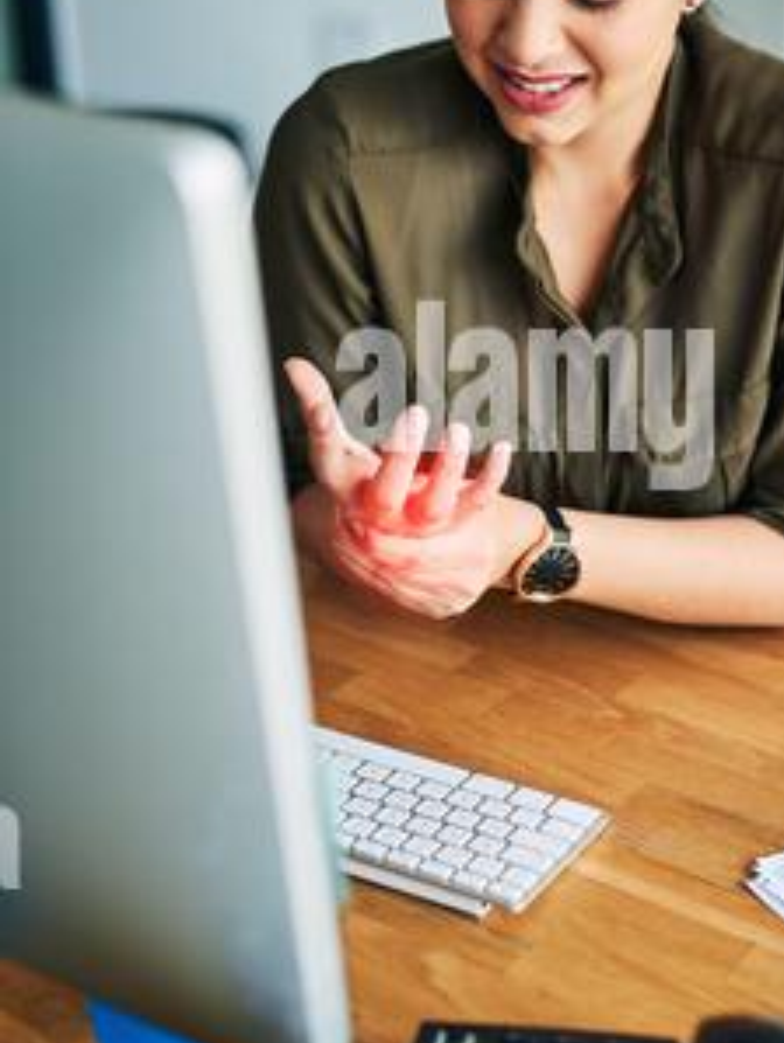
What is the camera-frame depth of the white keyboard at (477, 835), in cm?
111.4
